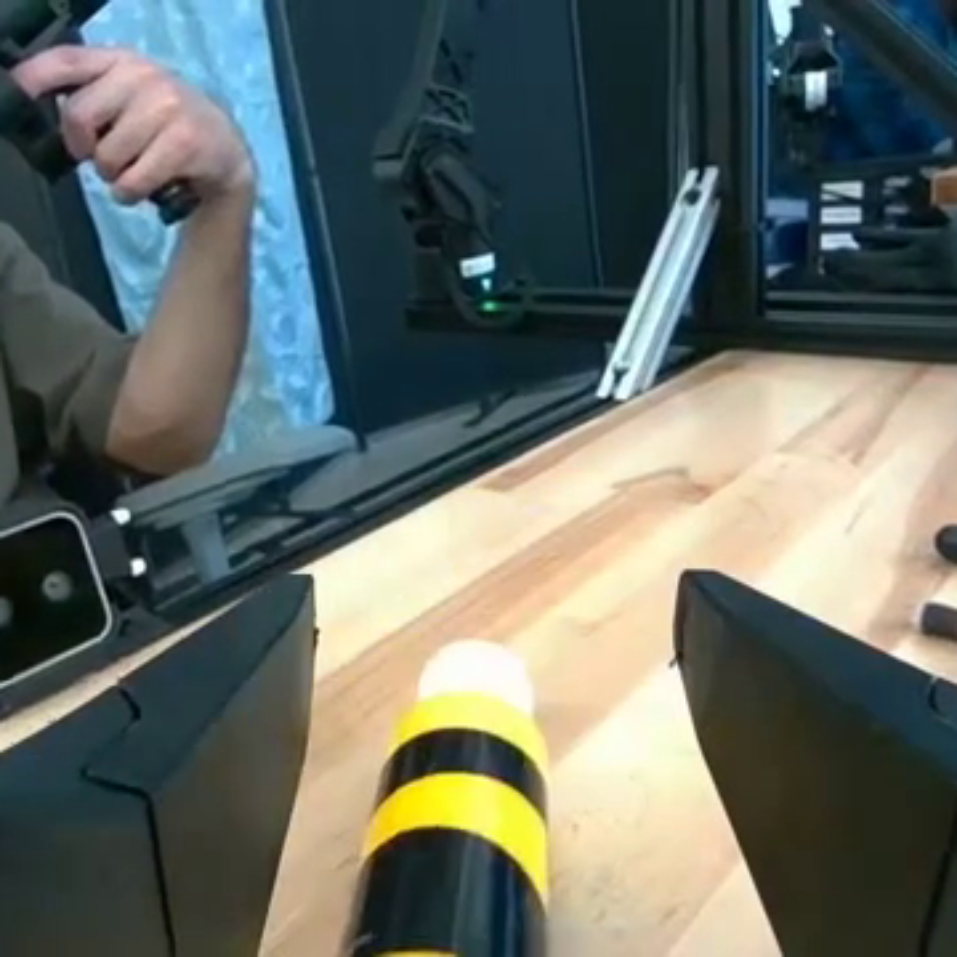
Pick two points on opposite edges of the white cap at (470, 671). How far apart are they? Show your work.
Real size ≈ 2.3 cm
Edge pixels: (426, 665), (529, 680)
Apparent size = sqrt((529 - 426)^2 + (680 - 665)^2) = 104 px
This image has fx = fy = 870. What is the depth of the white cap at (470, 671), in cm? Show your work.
Depth = focal length * real size / apparent size = 870 * 2.3 / 104 = 19.2 cm
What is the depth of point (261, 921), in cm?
8.6
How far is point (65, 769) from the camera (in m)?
0.061
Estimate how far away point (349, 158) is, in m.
2.942
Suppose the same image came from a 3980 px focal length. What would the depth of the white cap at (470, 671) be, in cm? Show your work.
Depth = focal length * real size / apparent size = 3980 * 2.3 / 104 = 88.0 cm
